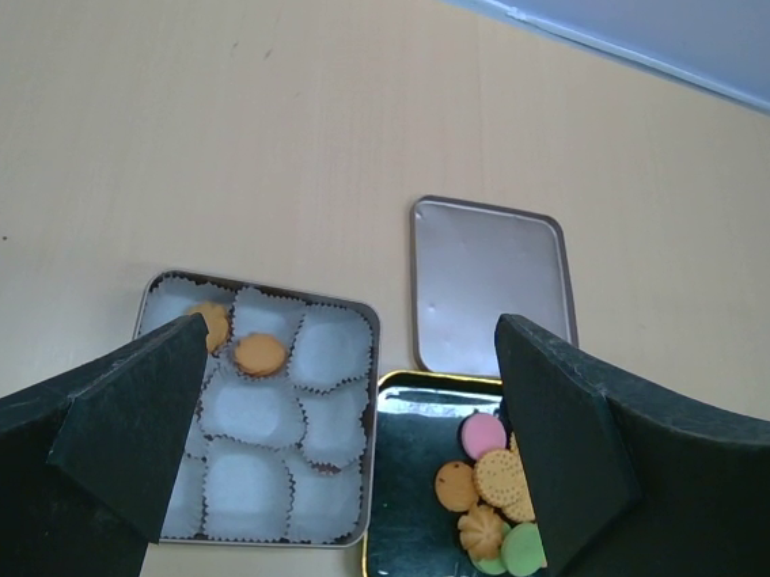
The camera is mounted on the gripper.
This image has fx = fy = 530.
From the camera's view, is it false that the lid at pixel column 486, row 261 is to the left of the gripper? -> Yes
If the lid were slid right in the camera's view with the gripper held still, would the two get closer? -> No
